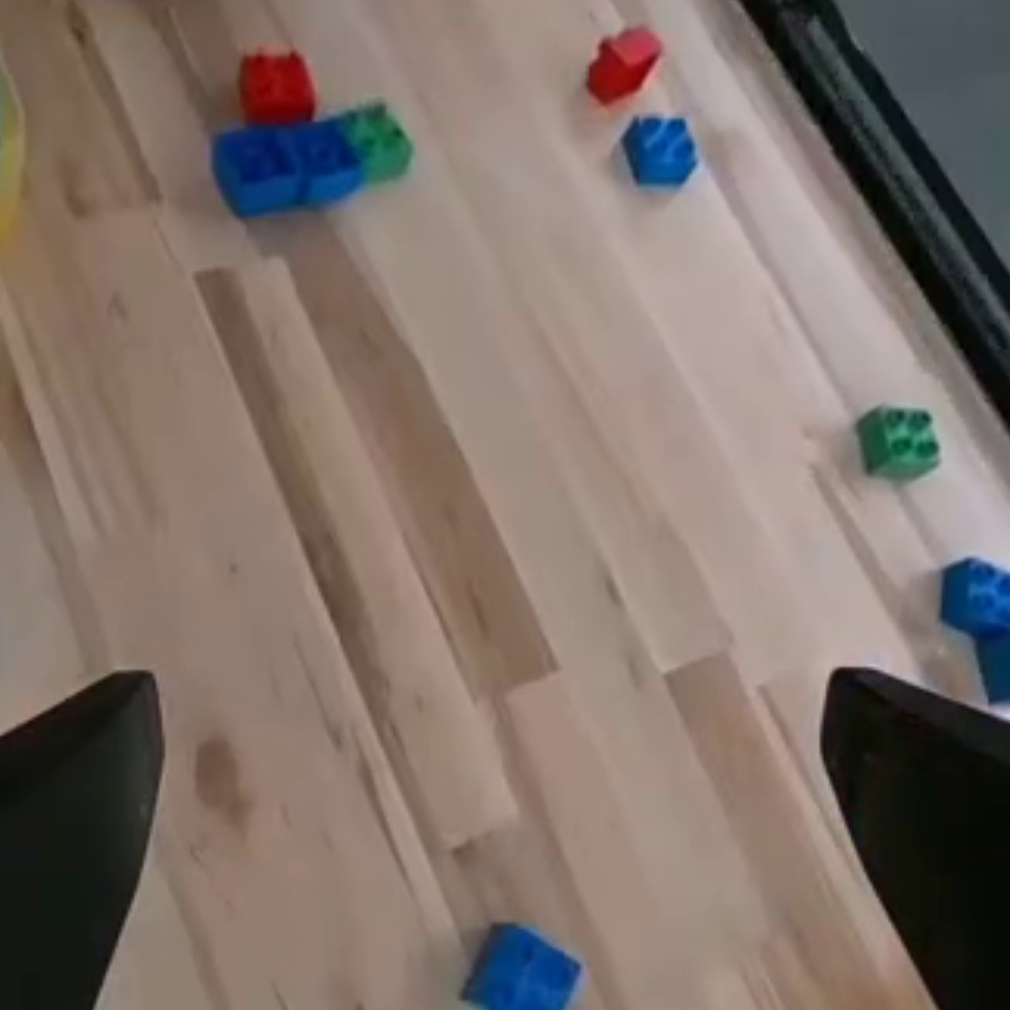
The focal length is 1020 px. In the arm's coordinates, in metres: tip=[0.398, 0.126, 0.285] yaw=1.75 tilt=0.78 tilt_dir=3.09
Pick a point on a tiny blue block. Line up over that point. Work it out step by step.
Tiny blue block: pixel (522, 980)
Going straight down, the gripper lands at: (265, 888)
Offset right in the image ≈ 0.094 m
Offset up in the image ≈ -0.031 m
Image right, in the arm's axes = (cos(yaw), sin(yaw)) = (cos(1.75), sin(1.75)) = (-0.178, 0.984)
Image up, in the arm's axes = (-sin(yaw), cos(yaw)) = (-0.984, -0.178)
Move = offset right × image right + offset up × image up = 0.094 × (-0.178, 0.984) + (-0.031) × (-0.984, -0.178) = (0.014, 0.098) m
Target = tip + move = (0.398, 0.126) + (0.014, 0.098) = (0.412, 0.224) m
Length of the move = √(0.014² + 0.098²) = 0.099 m
Lined up before moving (within 0.02 m)? 0.099 ≥ 0.02, so no
